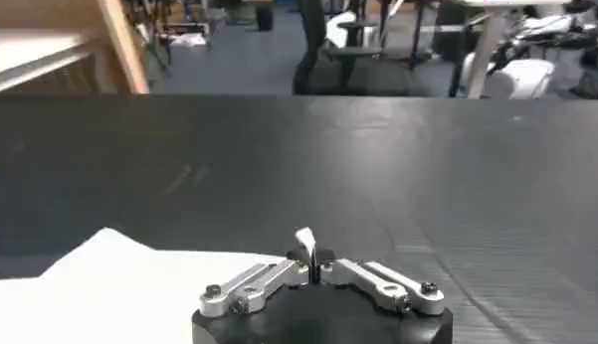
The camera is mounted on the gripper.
Operator: In this image, is the T-shirt located at 103,285 over 10 centimetres away from the camera? Yes or no?
Robot: Yes
Operator: how far away is the point at 512,179 from the camera in this shot
Roughly is fine. Spell it out.
Robot: Twenty-nine centimetres
Operator: How far does the camera sit from the point at 158,105? Roughly is fine. Spell it out.
Robot: Forty-seven centimetres
Operator: Can you tell me which is farther away, the point at 319,157 or the point at 547,118?
Robot: The point at 547,118
